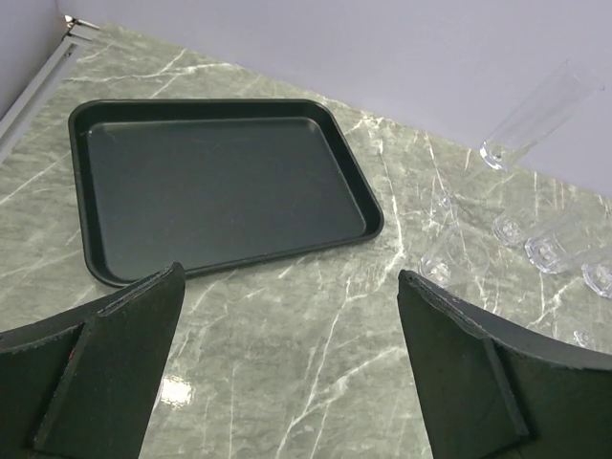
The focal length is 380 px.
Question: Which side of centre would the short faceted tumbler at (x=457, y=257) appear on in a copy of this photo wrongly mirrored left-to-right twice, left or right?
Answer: right

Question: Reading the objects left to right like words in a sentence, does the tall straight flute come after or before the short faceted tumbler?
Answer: after

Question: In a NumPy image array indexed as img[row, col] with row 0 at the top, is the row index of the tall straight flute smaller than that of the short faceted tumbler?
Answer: yes

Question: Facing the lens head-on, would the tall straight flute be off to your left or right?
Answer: left

